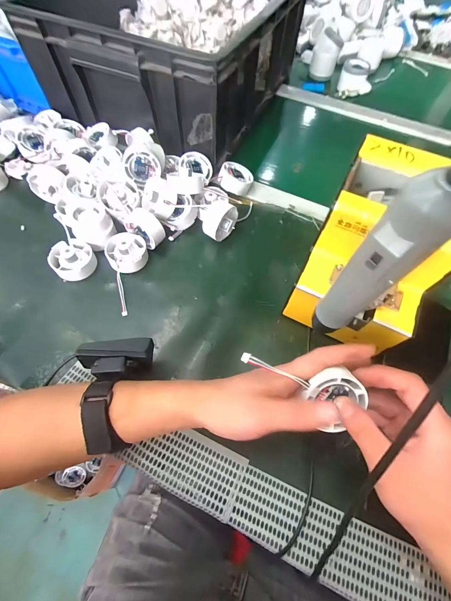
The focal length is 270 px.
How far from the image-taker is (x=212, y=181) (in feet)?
1.500

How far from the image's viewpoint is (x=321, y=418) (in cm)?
19.4

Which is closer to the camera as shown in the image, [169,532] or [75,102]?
[169,532]

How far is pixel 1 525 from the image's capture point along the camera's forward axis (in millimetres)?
814

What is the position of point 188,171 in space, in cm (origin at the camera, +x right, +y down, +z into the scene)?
(-5.5, -19.2, 40.5)

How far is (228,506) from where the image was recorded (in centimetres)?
26.1

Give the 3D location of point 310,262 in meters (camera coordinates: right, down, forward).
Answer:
(0.094, -0.042, 0.302)

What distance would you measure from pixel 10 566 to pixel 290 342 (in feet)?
3.675

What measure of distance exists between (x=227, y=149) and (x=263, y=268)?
257mm

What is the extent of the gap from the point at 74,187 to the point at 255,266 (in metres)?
0.288

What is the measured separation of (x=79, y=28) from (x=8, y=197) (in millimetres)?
276

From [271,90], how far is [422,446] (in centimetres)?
69.5

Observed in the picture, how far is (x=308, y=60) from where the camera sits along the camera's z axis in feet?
2.226

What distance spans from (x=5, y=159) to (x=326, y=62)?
0.706 metres

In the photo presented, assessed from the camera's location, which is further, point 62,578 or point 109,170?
point 62,578

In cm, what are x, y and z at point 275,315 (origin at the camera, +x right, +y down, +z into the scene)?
(6.6, 1.9, 36.1)

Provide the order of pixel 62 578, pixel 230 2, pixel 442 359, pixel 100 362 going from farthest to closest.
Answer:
pixel 62 578, pixel 230 2, pixel 442 359, pixel 100 362

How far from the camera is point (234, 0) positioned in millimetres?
564

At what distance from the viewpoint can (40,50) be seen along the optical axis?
1.362 feet

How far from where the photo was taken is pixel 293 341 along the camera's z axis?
0.348 m

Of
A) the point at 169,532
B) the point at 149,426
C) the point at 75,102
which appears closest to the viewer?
the point at 149,426

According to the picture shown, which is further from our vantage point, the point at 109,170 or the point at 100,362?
the point at 109,170

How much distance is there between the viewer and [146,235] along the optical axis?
382mm
